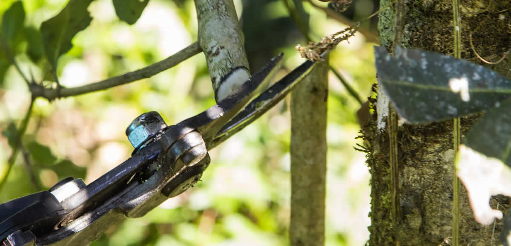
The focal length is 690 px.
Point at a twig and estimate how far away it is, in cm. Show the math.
Position in the image: (118, 79)
Edge pixels: (34, 97), (199, 51)
Apparent size = √((199 - 34)² + (97 - 51)²) = 171 px
Physical size ≈ 10.2 cm
Depth = focal length · physical size / apparent size = 690 · 10.2 / 171 = 41.2 cm
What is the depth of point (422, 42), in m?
0.320
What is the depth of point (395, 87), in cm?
26.1
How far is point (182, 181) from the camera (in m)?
0.318
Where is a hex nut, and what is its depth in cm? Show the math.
Position in the image: (144, 128)
Edge pixels: (128, 140), (160, 115)
Apparent size = √((160 - 128)² + (140 - 115)²) = 41 px
Physical size ≈ 1.9 cm
Depth = focal length · physical size / apparent size = 690 · 1.9 / 41 = 32.0 cm
